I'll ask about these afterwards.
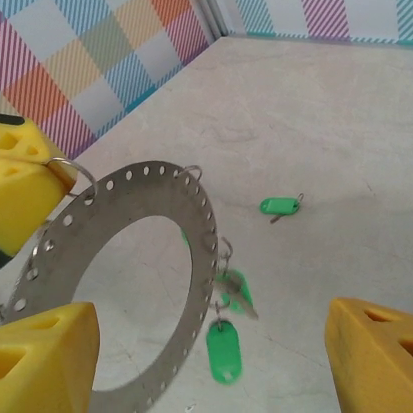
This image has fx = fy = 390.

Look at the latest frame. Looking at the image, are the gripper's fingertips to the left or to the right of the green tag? Left.
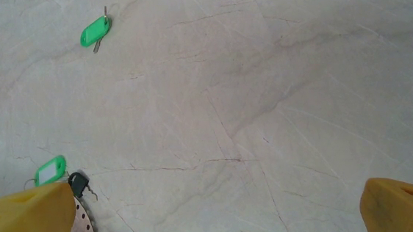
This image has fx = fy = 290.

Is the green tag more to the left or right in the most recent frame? Left.
